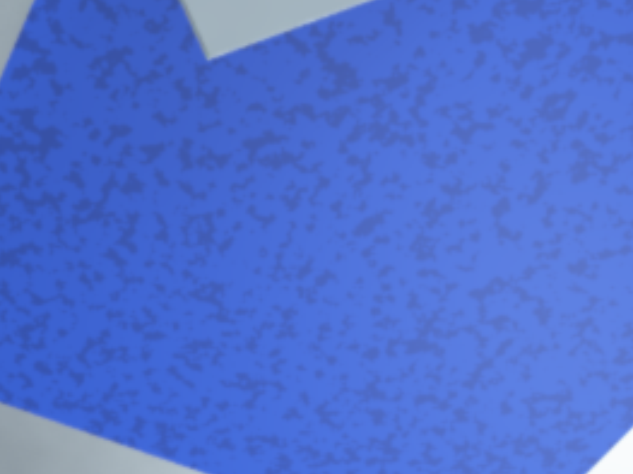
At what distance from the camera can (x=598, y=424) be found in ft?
1.384

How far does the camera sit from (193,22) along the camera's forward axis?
0.836 ft

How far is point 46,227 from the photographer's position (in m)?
0.354

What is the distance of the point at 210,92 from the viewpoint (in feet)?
1.077

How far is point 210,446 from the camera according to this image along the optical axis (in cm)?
41.7

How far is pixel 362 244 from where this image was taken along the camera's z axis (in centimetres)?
36.6
